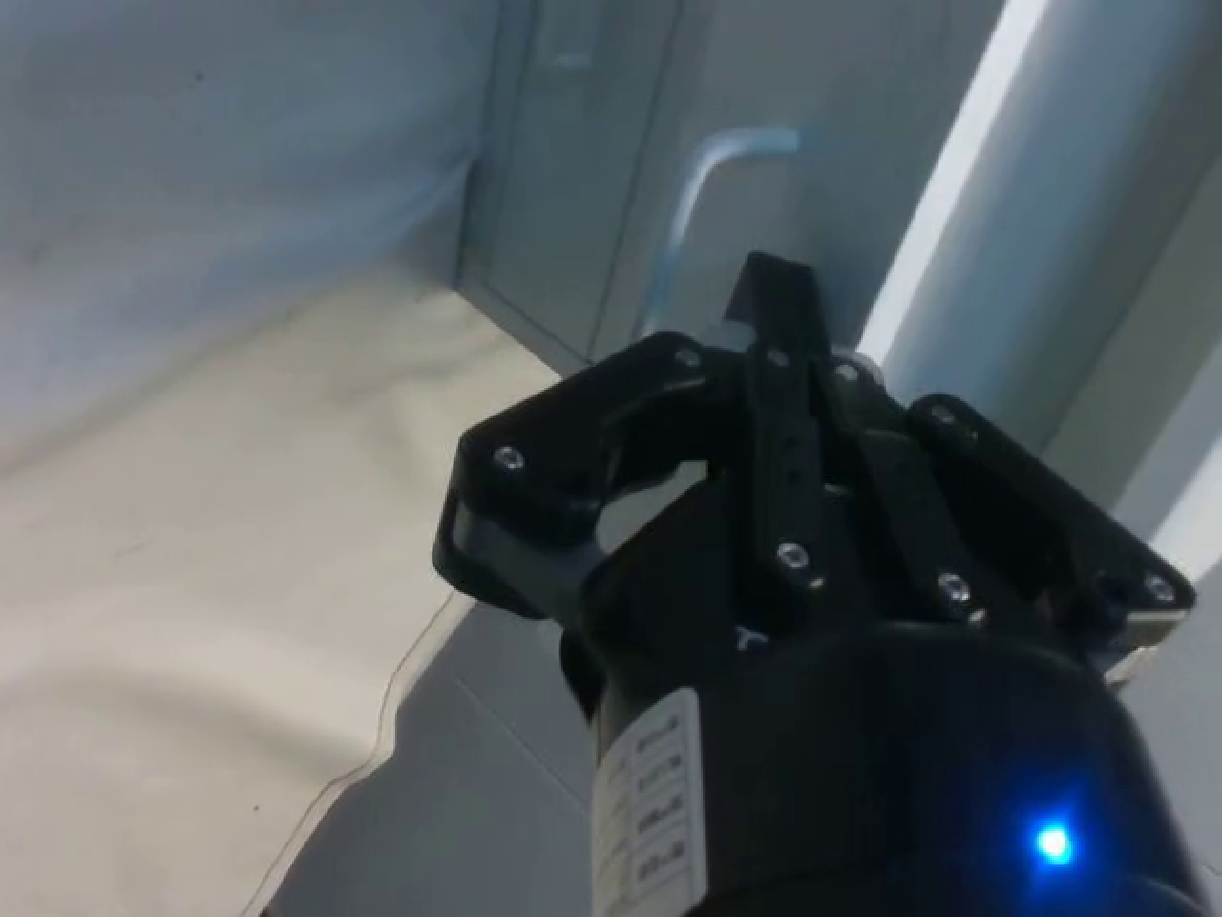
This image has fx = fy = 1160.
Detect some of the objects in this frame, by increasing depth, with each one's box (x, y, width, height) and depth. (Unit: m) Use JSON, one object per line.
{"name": "gray door", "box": [466, 0, 214, 355], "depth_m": 0.491}
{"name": "cream fabric sheet", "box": [0, 266, 552, 651], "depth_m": 0.601}

